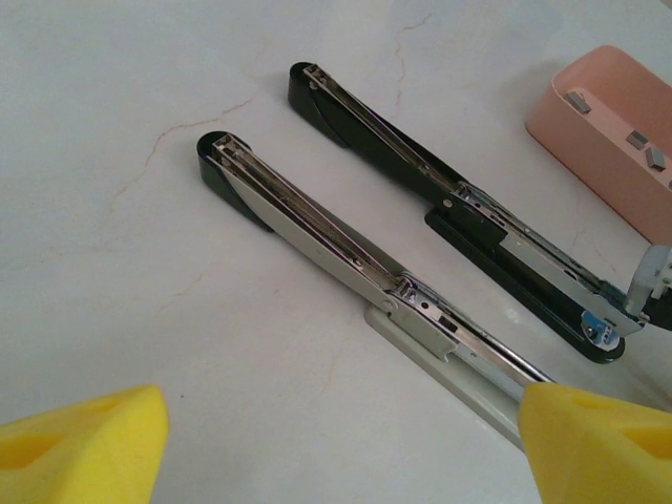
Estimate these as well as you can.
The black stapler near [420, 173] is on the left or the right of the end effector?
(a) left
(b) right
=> (b)
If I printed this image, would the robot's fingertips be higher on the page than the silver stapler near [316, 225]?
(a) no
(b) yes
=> (a)
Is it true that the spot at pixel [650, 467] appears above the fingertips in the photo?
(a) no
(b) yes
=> (a)
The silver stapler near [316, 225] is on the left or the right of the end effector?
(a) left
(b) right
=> (a)
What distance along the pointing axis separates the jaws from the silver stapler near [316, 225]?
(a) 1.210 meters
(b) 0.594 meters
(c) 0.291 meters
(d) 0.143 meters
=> (d)
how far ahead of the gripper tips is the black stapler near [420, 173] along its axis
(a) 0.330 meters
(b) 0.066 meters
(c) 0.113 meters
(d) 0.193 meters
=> (d)
